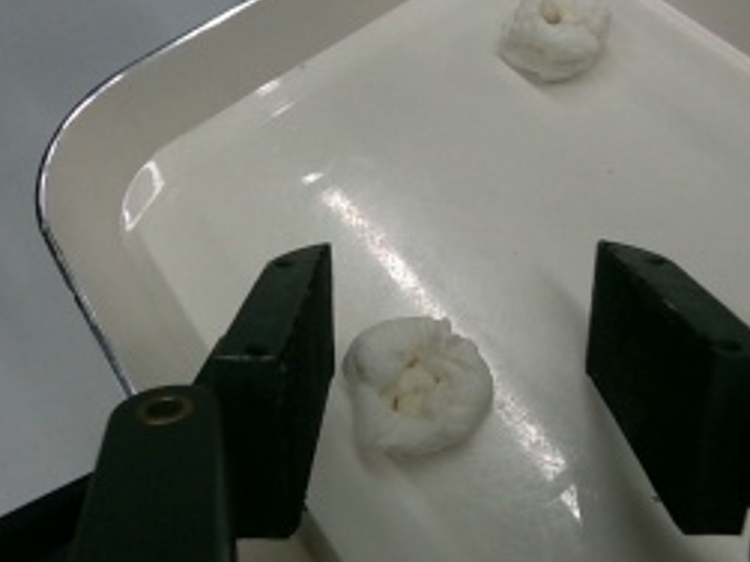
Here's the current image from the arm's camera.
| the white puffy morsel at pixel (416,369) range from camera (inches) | 4.3 |
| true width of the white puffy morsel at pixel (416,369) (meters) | 0.022 |
